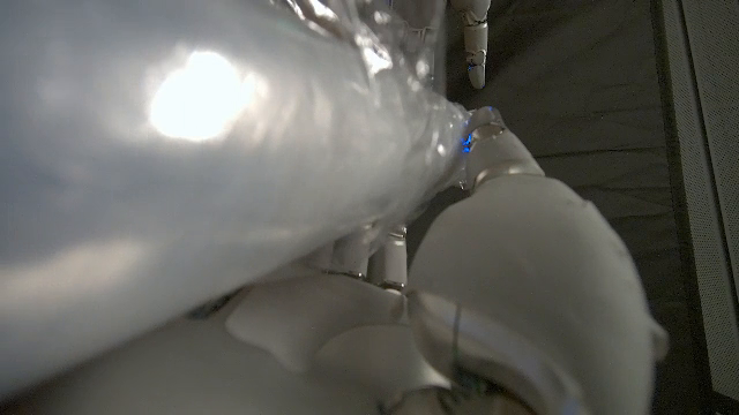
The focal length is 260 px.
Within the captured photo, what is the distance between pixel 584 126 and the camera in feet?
2.245

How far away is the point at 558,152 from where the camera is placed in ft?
2.230

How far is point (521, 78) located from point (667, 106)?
0.381 m

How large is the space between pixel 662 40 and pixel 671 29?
0.037 metres

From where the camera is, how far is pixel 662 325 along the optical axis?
638 mm

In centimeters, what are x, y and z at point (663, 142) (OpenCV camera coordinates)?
(75.7, -18.0, 67.1)

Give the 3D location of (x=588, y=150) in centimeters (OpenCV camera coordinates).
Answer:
(56.6, -16.2, 67.7)

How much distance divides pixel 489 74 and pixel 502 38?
0.107m

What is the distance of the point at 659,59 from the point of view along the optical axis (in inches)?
27.24

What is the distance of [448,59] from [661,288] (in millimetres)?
778

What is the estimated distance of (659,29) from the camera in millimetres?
697

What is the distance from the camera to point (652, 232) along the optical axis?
2.148ft

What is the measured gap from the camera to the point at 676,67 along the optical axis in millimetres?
687

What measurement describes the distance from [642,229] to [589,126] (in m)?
0.280

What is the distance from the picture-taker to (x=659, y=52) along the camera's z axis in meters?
0.694

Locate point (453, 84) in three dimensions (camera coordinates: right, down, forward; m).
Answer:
(0.223, -0.343, 0.722)

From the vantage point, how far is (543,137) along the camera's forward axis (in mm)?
686

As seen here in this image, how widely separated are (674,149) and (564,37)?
1.297ft
